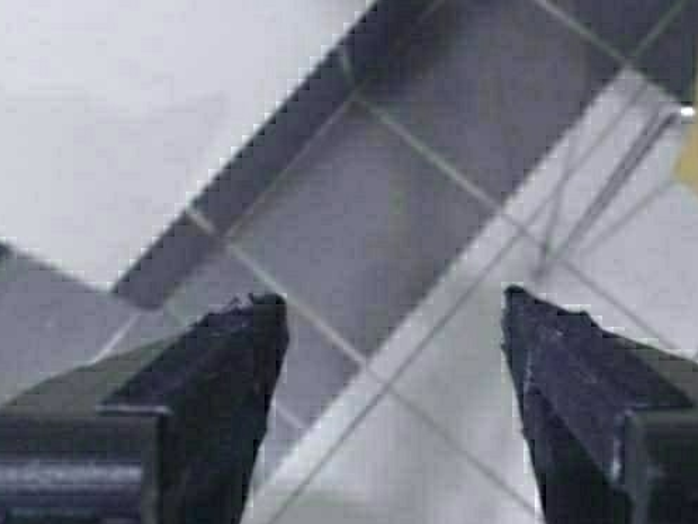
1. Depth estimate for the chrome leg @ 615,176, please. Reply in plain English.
Depth: 1.23 m.
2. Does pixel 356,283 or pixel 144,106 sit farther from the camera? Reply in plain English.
Pixel 356,283.
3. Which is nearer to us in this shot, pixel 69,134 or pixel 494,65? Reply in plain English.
Going with pixel 69,134.
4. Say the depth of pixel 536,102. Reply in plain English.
Around 1.26 m.
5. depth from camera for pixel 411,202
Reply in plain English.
About 1.26 m.
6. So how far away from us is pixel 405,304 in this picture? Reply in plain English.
Pixel 405,304 sits about 1.23 m away.
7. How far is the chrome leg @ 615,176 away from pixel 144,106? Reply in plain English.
Best guess: 0.67 m.
